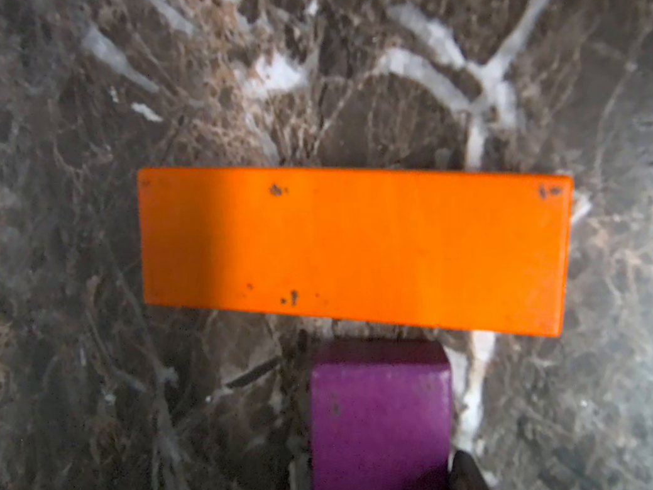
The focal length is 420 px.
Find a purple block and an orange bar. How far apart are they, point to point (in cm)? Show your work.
Purple block: at (378, 385), depth ≈ 8.5 cm
Orange bar: at (425, 249), depth ≈ 8.2 cm
Offset in the image plane ≈ 2.7 cm
Depth offset = 8.5 − 8.2 = 0.3 cm
Total distance = √(offset in the image plane² + depth offset²) = √(2.7² + 0.3²) = 2.7 cm
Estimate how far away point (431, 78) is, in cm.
9.2
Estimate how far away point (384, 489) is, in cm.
8.5
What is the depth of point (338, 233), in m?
0.09
